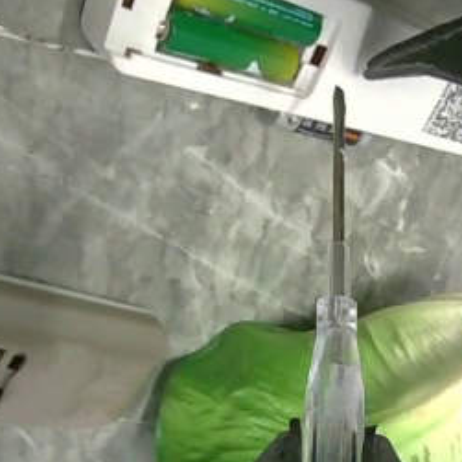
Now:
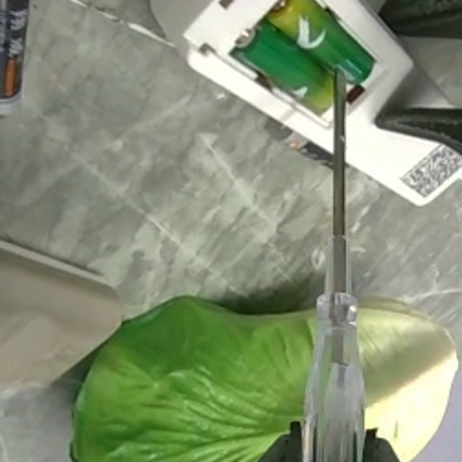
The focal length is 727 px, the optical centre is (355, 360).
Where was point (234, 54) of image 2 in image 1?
[160, 49]
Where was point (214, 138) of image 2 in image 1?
[205, 151]
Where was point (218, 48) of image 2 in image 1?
[142, 48]
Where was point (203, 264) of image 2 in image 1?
[247, 285]
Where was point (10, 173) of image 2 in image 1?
[18, 215]
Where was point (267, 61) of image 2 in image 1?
[197, 46]
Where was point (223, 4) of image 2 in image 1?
[126, 5]
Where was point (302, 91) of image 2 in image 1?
[254, 66]
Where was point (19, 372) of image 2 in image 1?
[76, 405]
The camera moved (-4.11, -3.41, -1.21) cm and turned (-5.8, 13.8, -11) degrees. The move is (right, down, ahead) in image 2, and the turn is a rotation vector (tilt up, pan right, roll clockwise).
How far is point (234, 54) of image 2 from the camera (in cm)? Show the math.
Same point in image 1: (160, 49)
Lens distortion: small
Without the rotation = (160, 49) rotated by (5.8, -13.8, 11) degrees = (22, -132)
Parallax in x = 22 − 234 = -212 px
Pixels from centre = 22 − 355 = -333 px
Depth = (focal length × move right − pixels from centre × move ahead) ÷ parallax = (727 × (-4.11) − (-333) × (-1.21)) ÷ (-212) = (-2987.97 − 402.93) ÷ (-212) = -3390.9 ÷ (-212) = 16.0 cm
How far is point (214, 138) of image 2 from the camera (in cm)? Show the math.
Same point in image 1: (205, 151)
Lens distortion: small
Without the rotation = (205, 151) rotated by (5.8, -13.8, 11) degrees = (57, 2)
Parallax in x = 57 − 214 = -157 px
Pixels from centre = 57 − 355 = -298 px
Depth = (focal length × move right − pixels from centre × move ahead) ÷ parallax = (727 × (-4.11) − (-298) × (-1.21)) ÷ (-157) = (-2987.97 − 360.58) ÷ (-157) = -3348.55 ÷ (-157) = 21.3 cm
